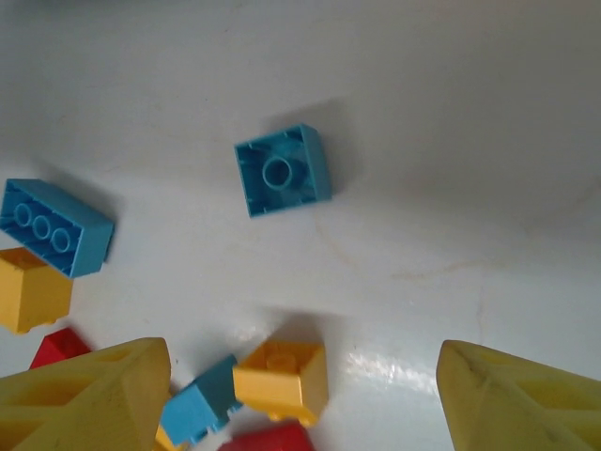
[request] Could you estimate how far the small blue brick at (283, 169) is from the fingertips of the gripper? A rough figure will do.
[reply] 0.08 meters from the fingertips.
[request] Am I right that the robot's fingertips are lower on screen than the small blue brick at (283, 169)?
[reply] Yes.
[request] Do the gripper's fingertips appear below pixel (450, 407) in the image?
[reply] No.
